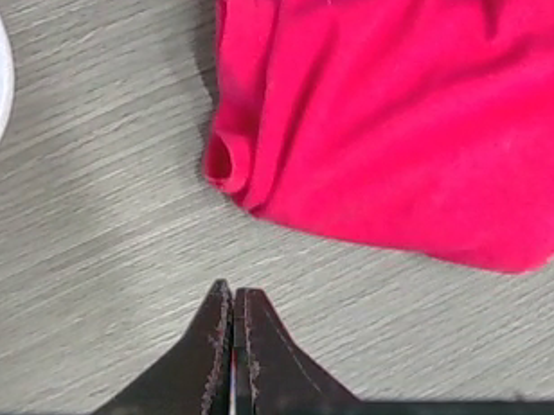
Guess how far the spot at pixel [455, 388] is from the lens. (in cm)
32.8 cm
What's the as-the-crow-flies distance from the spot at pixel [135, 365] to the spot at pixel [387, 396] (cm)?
11.4 cm
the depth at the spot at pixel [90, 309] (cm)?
29.1 cm
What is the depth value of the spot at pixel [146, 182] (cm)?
29.4 cm
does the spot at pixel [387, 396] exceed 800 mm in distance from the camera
no
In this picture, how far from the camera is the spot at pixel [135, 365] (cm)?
29.6 cm
